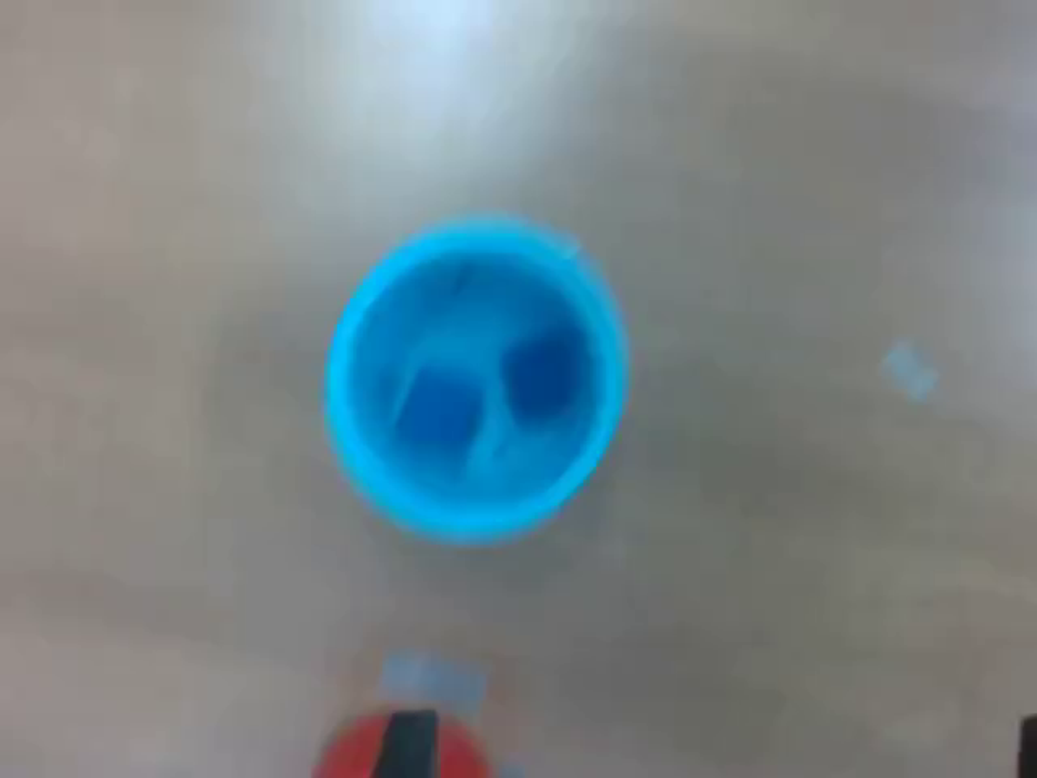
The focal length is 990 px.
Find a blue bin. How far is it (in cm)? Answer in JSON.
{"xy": [354, 440], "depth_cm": 34.7}
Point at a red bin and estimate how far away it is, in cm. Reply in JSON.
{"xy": [349, 754], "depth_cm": 39.1}
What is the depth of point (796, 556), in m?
0.414
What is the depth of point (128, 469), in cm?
41.0
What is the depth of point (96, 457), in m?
0.409
